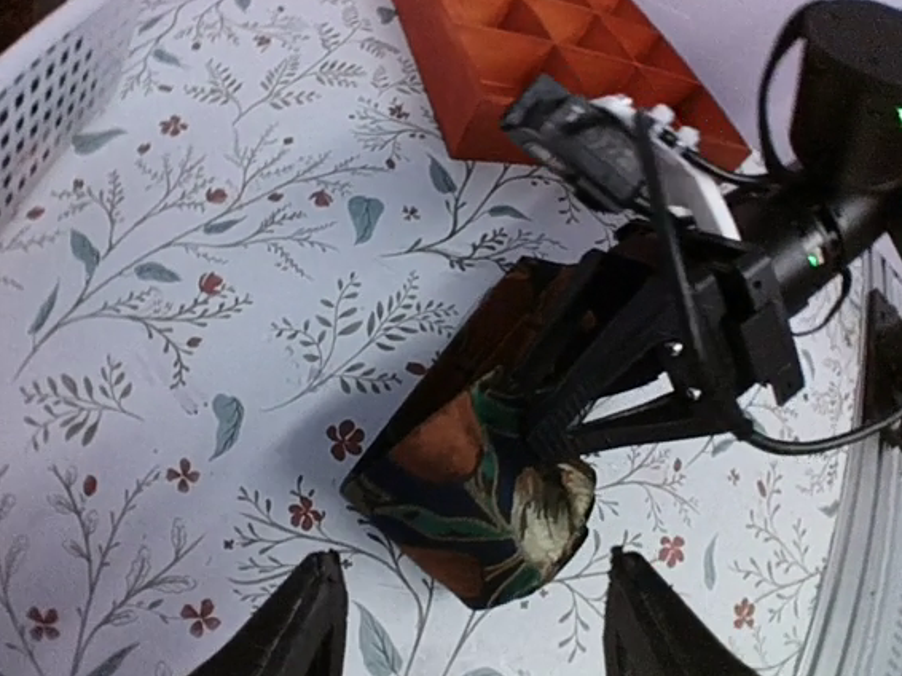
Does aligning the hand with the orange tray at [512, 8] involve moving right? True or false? true
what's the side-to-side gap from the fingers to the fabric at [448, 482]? left 0.8 centimeters
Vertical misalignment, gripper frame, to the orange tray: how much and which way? up 13.4 centimeters
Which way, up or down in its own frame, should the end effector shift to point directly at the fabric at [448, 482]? down
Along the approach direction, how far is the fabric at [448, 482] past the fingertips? roughly 6.2 centimeters
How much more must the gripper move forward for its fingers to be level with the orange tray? roughly 41.7 centimeters
